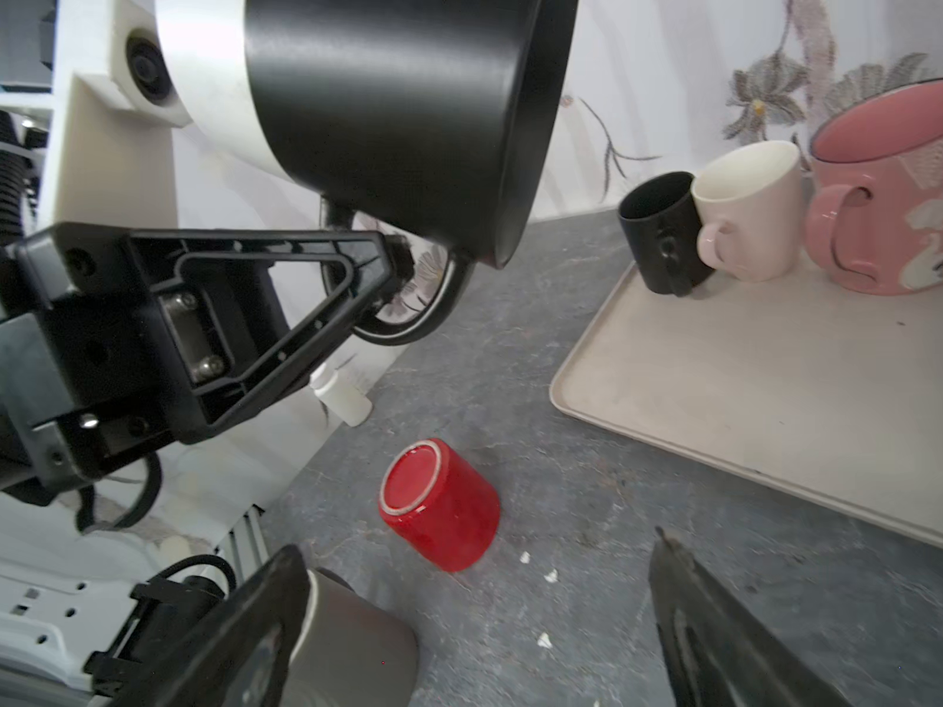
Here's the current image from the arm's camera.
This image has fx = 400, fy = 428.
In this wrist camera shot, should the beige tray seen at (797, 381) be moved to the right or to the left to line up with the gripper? left
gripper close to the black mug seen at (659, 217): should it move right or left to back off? left
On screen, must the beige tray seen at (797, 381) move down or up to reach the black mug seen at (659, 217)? up
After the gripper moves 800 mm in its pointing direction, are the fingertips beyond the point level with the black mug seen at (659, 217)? yep
